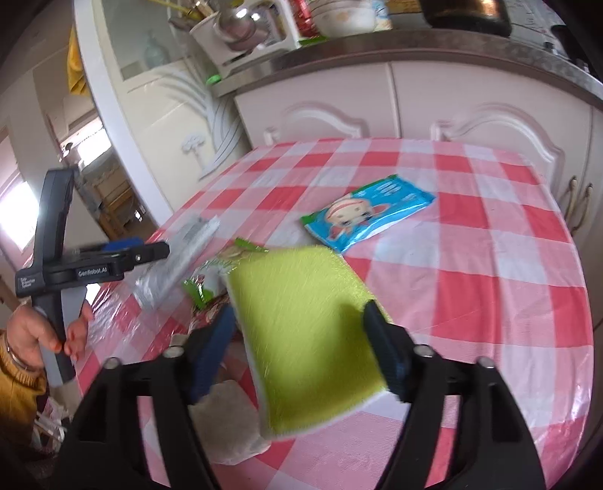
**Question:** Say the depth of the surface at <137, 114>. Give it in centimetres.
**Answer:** About 38.7 centimetres.

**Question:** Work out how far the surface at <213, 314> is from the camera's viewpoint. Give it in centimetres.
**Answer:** About 16.3 centimetres.

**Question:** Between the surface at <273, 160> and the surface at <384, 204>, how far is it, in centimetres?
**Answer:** About 28.9 centimetres.

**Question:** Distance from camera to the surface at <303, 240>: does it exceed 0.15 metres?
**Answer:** Yes.

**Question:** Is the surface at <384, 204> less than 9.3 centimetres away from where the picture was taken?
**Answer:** No.

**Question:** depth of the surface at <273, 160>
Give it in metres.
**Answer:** About 0.427 metres.

